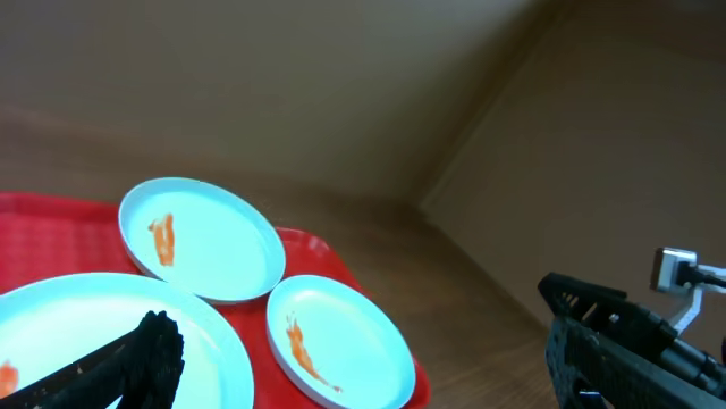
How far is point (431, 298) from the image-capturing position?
2.146 feet

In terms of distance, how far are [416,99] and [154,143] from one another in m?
0.541

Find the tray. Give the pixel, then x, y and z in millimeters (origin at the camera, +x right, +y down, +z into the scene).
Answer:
(51,222), at (-285, 15, 333)

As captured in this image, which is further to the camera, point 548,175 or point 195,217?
point 548,175

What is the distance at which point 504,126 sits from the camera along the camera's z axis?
38.54 inches

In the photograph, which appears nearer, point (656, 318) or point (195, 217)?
point (656, 318)

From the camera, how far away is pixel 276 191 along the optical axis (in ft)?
2.196

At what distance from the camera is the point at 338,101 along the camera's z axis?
72.1 cm

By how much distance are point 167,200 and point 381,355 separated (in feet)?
1.012

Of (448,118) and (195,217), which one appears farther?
(448,118)

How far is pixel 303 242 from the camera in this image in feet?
1.830

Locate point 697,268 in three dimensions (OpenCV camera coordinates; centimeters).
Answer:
(29.3, 5.5, 32.0)

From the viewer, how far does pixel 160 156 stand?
0.545 m

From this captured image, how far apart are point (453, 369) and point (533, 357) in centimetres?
27.2

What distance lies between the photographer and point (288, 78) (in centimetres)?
63.3

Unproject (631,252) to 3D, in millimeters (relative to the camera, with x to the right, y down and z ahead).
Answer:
(560, 97, 762)

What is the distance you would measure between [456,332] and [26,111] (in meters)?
0.672

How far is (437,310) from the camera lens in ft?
2.056
